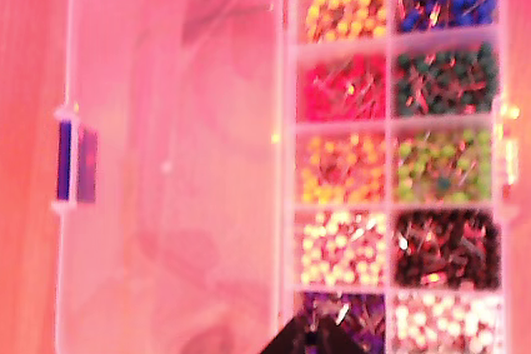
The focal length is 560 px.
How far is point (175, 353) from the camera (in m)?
0.201
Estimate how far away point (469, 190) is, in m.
0.166
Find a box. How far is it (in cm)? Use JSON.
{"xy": [201, 179], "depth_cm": 20.2}
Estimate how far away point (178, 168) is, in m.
0.205
